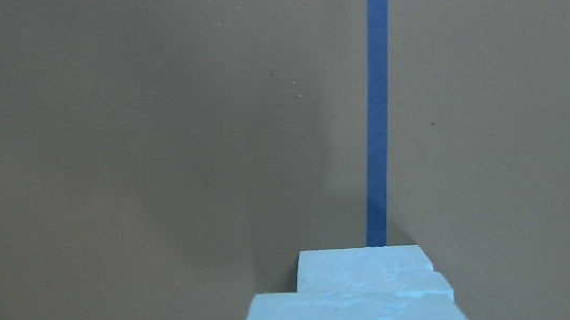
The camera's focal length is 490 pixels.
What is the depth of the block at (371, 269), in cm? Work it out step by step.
Real size: about 6.1 cm
Endpoints: (298, 266), (437, 272)
Size in pixels = sqrt((437 - 298)^2 + (272 - 266)^2) = 139 px
Depth = focal length * real size / size in pixels = 490 * 6.1 / 139 = 21.5 cm
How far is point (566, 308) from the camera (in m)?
0.249
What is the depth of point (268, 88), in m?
0.240
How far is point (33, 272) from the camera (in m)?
0.244
